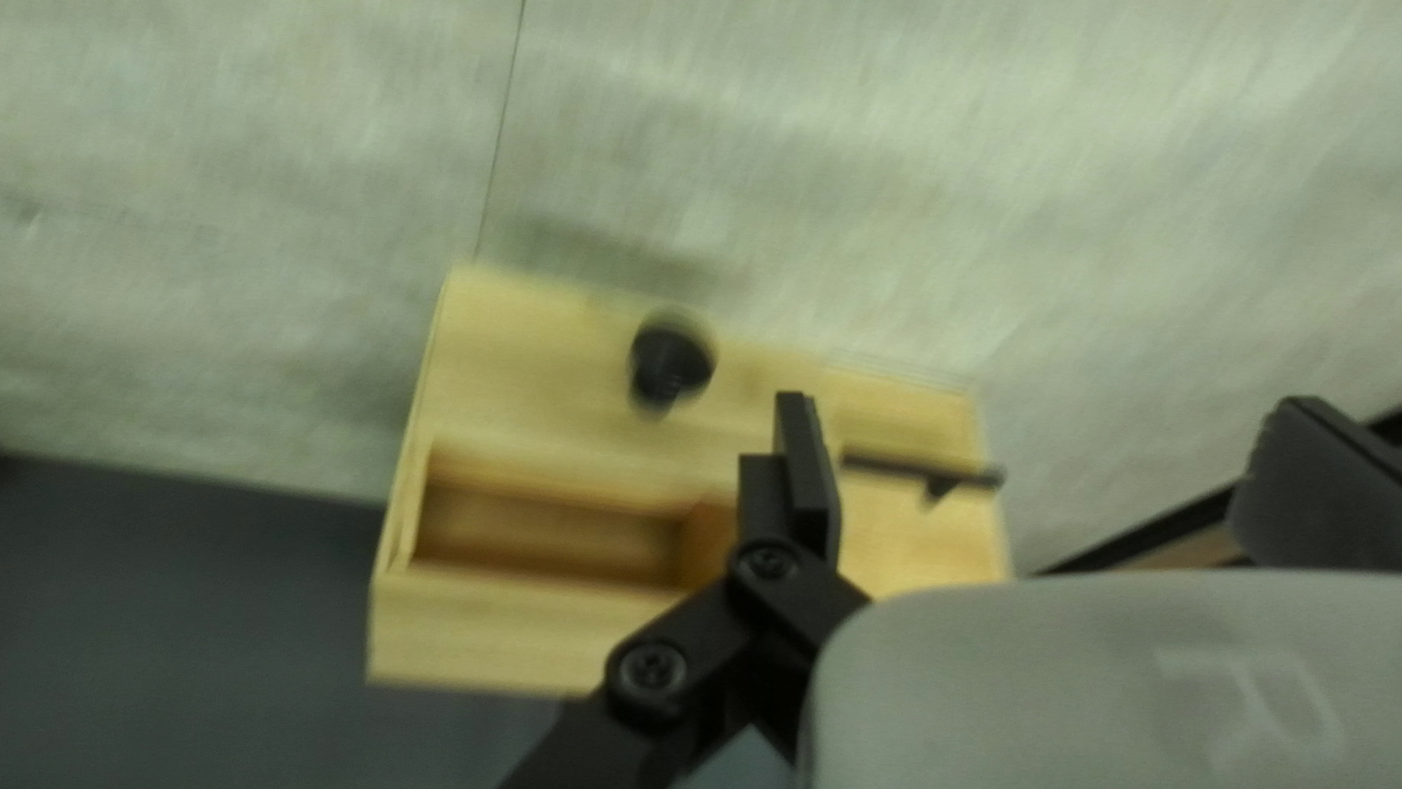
(1) Estimate the black knob located at (673, 358)'s real width, not how big it looks in the image.
Solution: To fit around the black knob located at (673, 358), the fingers should spread 3.2 cm.
(2) At what distance from the camera does the black knob located at (673, 358) appear?
Solution: The z-distance from the camera to the black knob located at (673, 358) is 27.2 cm.
